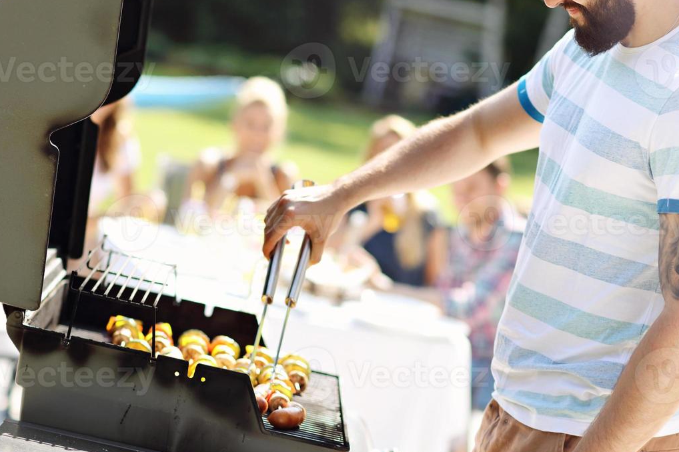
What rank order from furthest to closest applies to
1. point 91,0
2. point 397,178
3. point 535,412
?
point 397,178 > point 535,412 > point 91,0

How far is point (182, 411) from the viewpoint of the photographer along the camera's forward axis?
4.30 feet

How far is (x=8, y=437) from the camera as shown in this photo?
1.22 m

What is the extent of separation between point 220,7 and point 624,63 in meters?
17.6

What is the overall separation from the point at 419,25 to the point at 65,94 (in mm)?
18922

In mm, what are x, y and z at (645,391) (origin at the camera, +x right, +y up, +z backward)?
(442, -239, -1207)

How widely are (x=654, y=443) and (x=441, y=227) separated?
2962mm

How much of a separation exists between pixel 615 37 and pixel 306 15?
713 inches

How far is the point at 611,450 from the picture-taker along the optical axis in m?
1.23

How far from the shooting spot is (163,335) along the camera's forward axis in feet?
5.17

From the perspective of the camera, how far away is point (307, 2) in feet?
62.4

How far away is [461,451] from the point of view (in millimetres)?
3038

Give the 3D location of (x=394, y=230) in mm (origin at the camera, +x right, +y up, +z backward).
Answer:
(286, -23, -4379)

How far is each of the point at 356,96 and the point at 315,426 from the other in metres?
17.2

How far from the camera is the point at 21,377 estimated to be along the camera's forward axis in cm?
131

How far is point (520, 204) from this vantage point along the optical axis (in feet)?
13.2

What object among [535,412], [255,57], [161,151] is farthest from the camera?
[255,57]

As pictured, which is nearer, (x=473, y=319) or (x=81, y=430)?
(x=81, y=430)

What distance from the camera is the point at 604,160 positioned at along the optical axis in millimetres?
1374

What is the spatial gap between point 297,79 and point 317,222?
17.2 metres

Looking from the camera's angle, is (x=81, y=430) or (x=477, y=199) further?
(x=477, y=199)

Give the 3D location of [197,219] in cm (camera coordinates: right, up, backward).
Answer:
(-63, 3, -375)

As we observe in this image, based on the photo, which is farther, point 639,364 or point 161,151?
point 161,151
